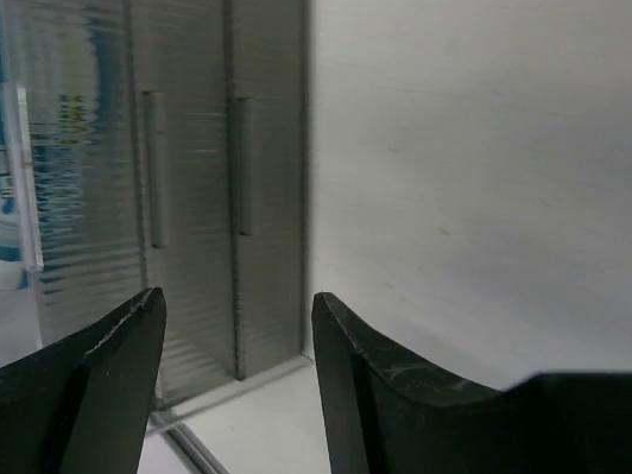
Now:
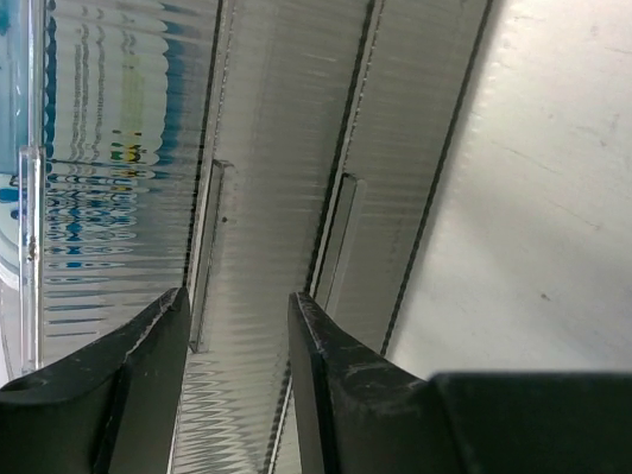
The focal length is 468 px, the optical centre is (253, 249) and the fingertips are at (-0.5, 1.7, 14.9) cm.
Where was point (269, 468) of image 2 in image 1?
[238, 364]
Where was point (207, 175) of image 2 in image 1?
[139, 104]
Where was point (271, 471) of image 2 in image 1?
[241, 367]
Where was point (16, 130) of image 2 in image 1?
out of view
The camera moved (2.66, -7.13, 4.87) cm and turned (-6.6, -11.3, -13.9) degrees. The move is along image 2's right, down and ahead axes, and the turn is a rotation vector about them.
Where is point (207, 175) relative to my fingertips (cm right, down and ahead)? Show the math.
Same point in image 1: (139, 104)
Lens distortion: small
Without the rotation = (139, 104) rotated by (6.6, 11.3, 13.9) degrees = (275, 34)
Parallax in y = 34 − 175 = -141 px
Pixels from centre = 34 − 249 = -215 px
Depth = (focal length × move down − pixels from centre × move ahead) ÷ parallax = (468 × (-7.13) − (-215) × 4.87) ÷ (-141) = (-3336.84 − (-1047.05)) ÷ (-141) = -2289.79 ÷ (-141) = 16.2 cm
Right of the camera = (x − centre x) × depth ÷ focal length = (207 − 253) × 16.2 ÷ 468 = -1.6 cm
Down from the camera = (y − centre y) × depth ÷ focal length = (175 − 249) × 16.2 ÷ 468 = -2.6 cm
Offset = (right, down, depth) − fingertips = (-1.6, -2.6, 16.2) − (-0.5, 1.7, 14.9) = (-1.1, -4.3, 1.3) cm
Is that point where the fingertips would close? no
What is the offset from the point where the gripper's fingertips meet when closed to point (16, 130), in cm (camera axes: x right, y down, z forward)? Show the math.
Same point in image 1: out of view, so can't triangulate
Estimated depth ≈ 15.3 cm
Right of the camera = (x − centre x) × depth ÷ focal length = (16 − 253) × 15.3 ÷ 468 = -7.7 cm
Down from the camera = (y − centre y) × depth ÷ focal length = (130 − 249) × 15.3 ÷ 468 = -3.9 cm
Offset = (right, down, depth) − fingertips = (-7.7, -3.9, 15.3) − (-0.5, 1.7, 14.9) = (-7.2, -5.6, 0.4) cm
Is that point where the fingertips would close? no
